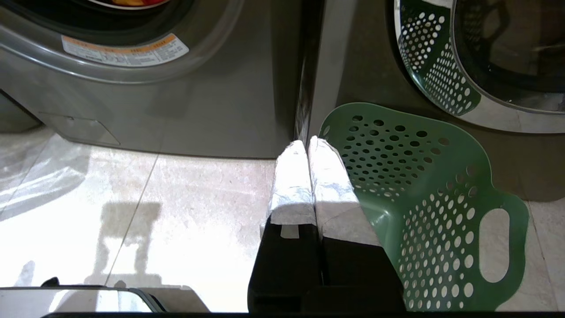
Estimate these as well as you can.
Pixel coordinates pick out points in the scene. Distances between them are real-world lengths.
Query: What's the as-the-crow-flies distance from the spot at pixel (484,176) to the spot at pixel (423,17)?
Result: roughly 26.8 cm
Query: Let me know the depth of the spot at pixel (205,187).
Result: roughly 75.6 cm
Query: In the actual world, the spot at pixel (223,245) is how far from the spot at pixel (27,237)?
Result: roughly 48.1 cm
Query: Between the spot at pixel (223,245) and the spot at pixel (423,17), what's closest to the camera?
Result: the spot at pixel (423,17)
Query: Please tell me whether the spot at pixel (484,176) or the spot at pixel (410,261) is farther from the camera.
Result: the spot at pixel (410,261)
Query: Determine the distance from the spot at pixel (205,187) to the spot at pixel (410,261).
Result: roughly 51.9 cm
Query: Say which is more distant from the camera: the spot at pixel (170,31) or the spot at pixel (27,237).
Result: the spot at pixel (27,237)
